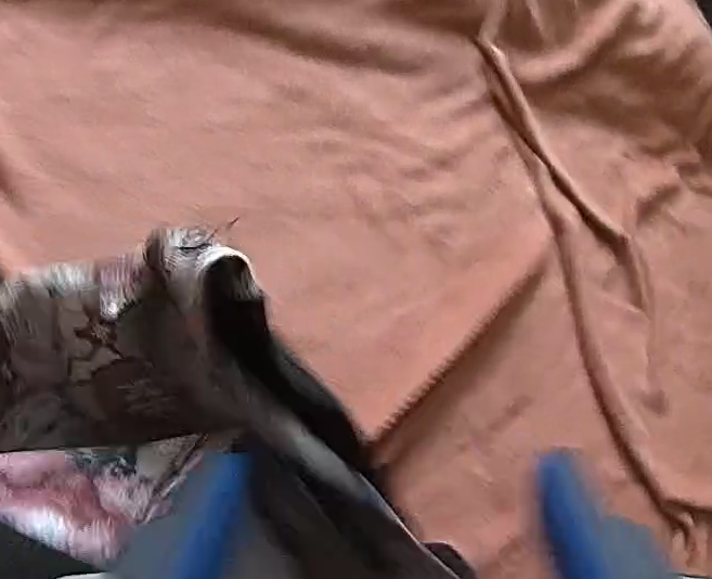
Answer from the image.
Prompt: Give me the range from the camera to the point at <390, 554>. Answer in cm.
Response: 17.6 centimeters

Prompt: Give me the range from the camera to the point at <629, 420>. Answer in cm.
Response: 32.3 centimeters

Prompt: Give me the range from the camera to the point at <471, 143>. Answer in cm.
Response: 36.1 centimeters

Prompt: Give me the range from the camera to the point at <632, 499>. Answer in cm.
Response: 30.9 centimeters

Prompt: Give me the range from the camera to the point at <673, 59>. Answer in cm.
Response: 48.1 centimeters

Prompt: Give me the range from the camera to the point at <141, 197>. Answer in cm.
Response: 25.0 centimeters

